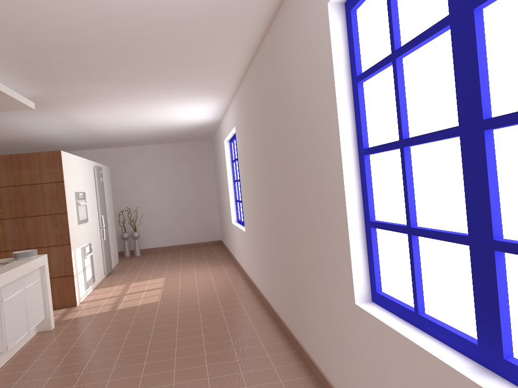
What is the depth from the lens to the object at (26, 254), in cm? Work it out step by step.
Edge pixels: (12, 255), (37, 252)
Real span across the line of sight ≈ 25.5 cm
Span in pixels = sqrt((37 - 12)^2 + (255 - 252)^2) = 25 px
Focal length ≈ 450 px
Distance from the camera = focal length * real span / span in pixels = 450 * 25.5 / 25 = 459.0 cm
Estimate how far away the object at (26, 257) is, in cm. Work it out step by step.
Edge pixels: (13, 256), (37, 255)
Real span across the line of sight ≈ 25.4 cm
Span in pixels = sqrt((37 - 13)^2 + (256 - 255)^2) = 24 px
Distance from the camera = focal length * real span / span in pixels = 450 * 25.4 / 24 = 476.2 cm
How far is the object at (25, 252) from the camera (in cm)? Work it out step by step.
Edge pixels: (12, 255), (37, 251)
Real span across the line of sight ≈ 25.5 cm
Span in pixels = sqrt((37 - 12)^2 + (255 - 251)^2) = 25 px
Distance from the camera = focal length * real span / span in pixels = 450 * 25.5 / 25 = 459.0 cm
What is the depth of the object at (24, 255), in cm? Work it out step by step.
Edge pixels: (12, 256), (37, 252)
Real span across the line of sight ≈ 25.8 cm
Span in pixels = sqrt((37 - 12)^2 + (256 - 252)^2) = 25 px
Distance from the camera = focal length * real span / span in pixels = 450 * 25.8 / 25 = 464.4 cm
